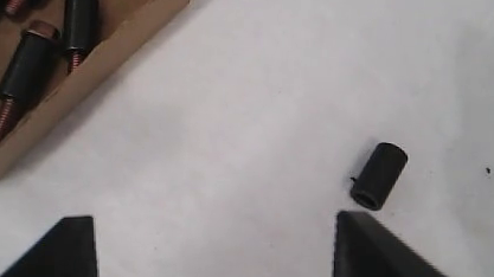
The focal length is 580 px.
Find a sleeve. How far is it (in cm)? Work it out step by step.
Pixel: (380, 176)
Opposite edges: (360, 204), (394, 144)
Apparent size = √((394 − 360)² + (204 − 144)²) = 69 px
True size ≈ 3.8 cm
Depth = focal length × true size ÷ apparent size = 580 × 3.8 ÷ 69 = 31.9 cm
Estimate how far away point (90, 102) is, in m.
0.305
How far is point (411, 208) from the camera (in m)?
0.325
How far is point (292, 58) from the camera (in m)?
0.341
